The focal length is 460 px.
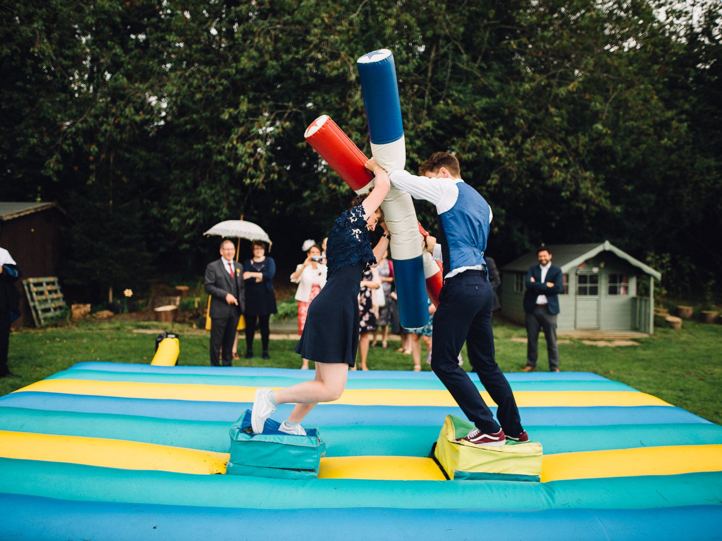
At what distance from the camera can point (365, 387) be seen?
162 inches

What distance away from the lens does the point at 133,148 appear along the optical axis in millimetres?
12470

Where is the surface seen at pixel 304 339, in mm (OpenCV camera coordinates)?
(-326, 394, 2645)

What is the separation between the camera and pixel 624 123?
37.4ft

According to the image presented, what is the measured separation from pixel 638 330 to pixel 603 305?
965mm

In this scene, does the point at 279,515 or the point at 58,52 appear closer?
the point at 279,515

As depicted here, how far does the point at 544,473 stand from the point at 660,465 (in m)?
0.69

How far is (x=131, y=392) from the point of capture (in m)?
3.86

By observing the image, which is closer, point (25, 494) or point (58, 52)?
point (25, 494)

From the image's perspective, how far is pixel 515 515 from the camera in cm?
213

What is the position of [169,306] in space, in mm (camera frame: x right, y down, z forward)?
(-5129, 957, 12361)

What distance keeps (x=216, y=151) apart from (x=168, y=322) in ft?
14.2

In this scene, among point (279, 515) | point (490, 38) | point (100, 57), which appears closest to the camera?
point (279, 515)

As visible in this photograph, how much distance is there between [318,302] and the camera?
2586 millimetres

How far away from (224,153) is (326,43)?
326 cm

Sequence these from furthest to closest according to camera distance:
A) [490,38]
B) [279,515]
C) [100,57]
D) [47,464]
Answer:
1. [490,38]
2. [100,57]
3. [47,464]
4. [279,515]

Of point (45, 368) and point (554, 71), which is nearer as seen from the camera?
point (45, 368)

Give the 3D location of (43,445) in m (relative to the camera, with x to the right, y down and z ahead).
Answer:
(-1.86, 1.03, 2.69)

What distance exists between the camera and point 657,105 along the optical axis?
11.3 m

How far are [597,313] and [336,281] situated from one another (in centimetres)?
1106

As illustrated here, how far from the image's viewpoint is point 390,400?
375 cm

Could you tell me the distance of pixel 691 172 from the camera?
14.8 metres

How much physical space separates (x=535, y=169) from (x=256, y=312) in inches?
343
